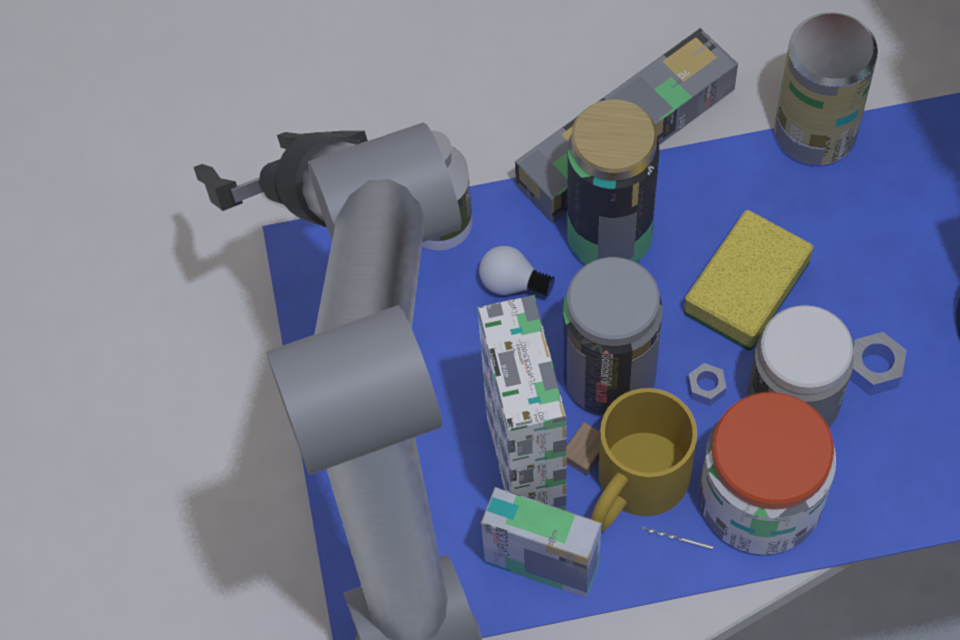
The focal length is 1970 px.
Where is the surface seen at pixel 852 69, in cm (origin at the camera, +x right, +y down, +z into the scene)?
(27.5, -18.5, 145.1)

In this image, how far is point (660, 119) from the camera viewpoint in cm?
153.6

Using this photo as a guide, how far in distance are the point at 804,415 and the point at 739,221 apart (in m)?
0.209

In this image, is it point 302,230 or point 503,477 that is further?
point 302,230

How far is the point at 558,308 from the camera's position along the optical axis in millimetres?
1509

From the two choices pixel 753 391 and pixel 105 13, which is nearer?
pixel 753 391

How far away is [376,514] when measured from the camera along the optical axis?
110.0 cm

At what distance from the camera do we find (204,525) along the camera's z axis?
1445mm

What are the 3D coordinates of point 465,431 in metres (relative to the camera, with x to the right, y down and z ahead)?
(-0.011, 0.083, 1.467)

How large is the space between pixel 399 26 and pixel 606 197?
12.31 inches

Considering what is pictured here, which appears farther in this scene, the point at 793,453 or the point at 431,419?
the point at 793,453

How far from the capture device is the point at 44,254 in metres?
1.551

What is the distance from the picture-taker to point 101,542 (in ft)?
4.732

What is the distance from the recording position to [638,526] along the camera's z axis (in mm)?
1429

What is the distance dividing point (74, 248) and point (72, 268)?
0.018 meters

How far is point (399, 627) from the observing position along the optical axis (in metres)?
1.249

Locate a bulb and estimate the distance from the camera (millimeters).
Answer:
(512, 273), 1487 millimeters

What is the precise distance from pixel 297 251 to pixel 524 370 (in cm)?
32.2
